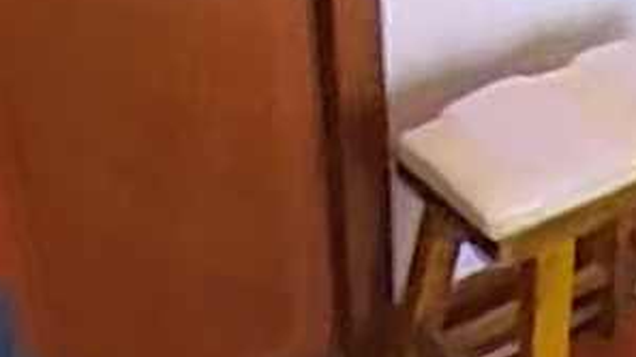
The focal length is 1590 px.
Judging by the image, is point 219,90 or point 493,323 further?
point 493,323

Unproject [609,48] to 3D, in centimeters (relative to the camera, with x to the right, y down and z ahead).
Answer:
(29.8, -13.4, 162.8)

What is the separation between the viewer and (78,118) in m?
1.45

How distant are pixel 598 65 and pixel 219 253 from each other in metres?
0.43

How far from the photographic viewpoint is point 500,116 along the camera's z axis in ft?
5.15

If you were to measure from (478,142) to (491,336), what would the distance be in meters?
0.38

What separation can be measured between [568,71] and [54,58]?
52.5 centimetres

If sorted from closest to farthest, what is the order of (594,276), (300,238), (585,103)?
(585,103) → (300,238) → (594,276)

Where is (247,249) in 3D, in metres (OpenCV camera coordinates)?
(-0.075, 0.075, 1.686)

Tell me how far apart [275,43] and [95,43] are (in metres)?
0.21

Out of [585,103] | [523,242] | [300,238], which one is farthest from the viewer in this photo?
[300,238]

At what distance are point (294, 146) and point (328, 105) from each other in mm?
58

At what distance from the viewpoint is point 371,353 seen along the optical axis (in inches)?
72.63

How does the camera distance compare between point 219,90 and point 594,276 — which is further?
point 594,276

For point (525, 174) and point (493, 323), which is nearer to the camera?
point (525, 174)

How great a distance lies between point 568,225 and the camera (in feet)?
4.70

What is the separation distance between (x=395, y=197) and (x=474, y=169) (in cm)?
25.7

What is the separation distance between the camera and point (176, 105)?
151.6 cm

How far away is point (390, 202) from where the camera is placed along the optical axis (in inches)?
66.78

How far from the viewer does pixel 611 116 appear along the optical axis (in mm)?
1561

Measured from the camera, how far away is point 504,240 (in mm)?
1421

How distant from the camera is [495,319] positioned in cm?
181.3

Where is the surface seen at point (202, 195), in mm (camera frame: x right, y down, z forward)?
(-115, 17, 1592)
